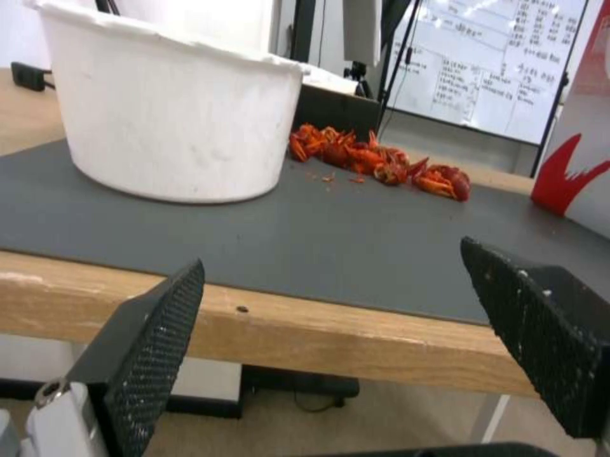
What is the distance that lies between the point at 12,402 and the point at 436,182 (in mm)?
1288

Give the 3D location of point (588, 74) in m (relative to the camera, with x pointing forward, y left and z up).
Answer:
(0.460, -0.426, 0.175)

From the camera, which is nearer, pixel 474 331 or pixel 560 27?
pixel 474 331

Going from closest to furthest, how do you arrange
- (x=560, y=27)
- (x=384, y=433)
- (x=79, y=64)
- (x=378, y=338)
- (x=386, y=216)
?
1. (x=378, y=338)
2. (x=79, y=64)
3. (x=386, y=216)
4. (x=384, y=433)
5. (x=560, y=27)

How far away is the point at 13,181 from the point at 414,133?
2.92m

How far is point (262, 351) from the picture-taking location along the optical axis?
15.2cm

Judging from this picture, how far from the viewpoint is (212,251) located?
18.6cm

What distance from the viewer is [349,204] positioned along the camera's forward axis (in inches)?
12.43

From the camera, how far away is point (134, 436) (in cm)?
7.4

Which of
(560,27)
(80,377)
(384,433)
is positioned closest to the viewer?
(80,377)

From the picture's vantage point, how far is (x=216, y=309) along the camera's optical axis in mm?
146

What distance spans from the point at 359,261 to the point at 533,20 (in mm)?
2985

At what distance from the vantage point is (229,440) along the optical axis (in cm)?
96.7

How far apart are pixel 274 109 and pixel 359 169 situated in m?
0.22

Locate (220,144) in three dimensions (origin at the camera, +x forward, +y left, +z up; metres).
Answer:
(0.223, 0.062, 0.047)

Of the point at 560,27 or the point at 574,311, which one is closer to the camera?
the point at 574,311

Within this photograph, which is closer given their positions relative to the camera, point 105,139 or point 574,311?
point 574,311

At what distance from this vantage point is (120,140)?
208 mm

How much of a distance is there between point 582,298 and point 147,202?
0.784ft

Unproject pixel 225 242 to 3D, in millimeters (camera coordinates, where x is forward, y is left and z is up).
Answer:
(199, 52, -6)

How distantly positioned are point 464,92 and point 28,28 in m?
2.66

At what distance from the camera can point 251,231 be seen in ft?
0.72

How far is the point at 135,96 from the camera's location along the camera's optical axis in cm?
19.5
